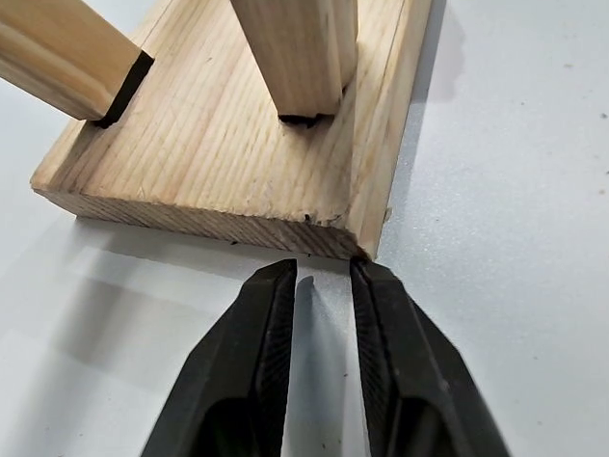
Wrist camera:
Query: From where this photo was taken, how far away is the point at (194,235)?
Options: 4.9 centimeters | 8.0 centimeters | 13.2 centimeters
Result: 13.2 centimeters
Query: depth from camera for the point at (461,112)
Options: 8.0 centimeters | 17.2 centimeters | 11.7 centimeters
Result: 11.7 centimeters
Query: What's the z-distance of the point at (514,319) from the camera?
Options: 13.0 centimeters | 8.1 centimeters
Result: 8.1 centimeters
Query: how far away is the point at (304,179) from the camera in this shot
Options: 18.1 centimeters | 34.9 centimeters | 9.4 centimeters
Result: 9.4 centimeters
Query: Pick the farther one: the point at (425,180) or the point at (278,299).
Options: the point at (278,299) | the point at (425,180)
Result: the point at (425,180)
